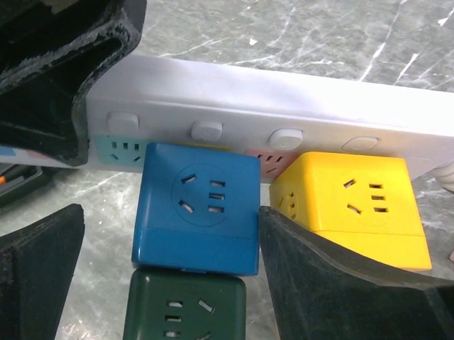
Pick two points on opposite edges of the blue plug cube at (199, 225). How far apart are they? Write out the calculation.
Actual size ≈ 5.8 cm
Edge pixels: (193, 271), (209, 150)
Apparent size = √((209 − 193)² + (271 − 150)²) = 122 px
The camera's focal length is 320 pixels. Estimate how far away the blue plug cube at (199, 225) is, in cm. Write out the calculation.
Depth = focal length × actual size ÷ apparent size = 320 × 5.8 ÷ 122 = 15.2 cm
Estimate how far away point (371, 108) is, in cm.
15.1
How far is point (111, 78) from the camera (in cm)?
14.2
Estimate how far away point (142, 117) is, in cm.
14.9
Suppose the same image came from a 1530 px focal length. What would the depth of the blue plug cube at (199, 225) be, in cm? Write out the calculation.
Depth = focal length × actual size ÷ apparent size = 1530 × 5.8 ÷ 122 = 72.7 cm
